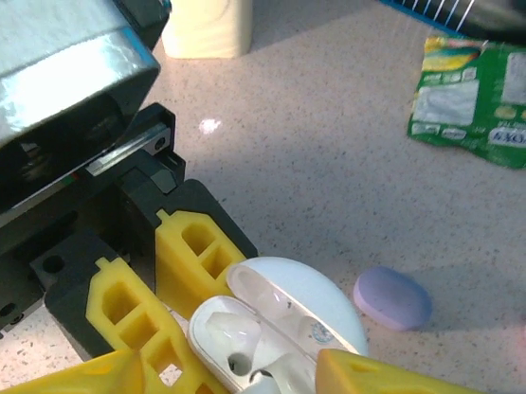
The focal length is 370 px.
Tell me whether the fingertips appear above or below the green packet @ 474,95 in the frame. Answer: below
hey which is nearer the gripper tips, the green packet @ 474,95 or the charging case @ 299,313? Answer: the charging case
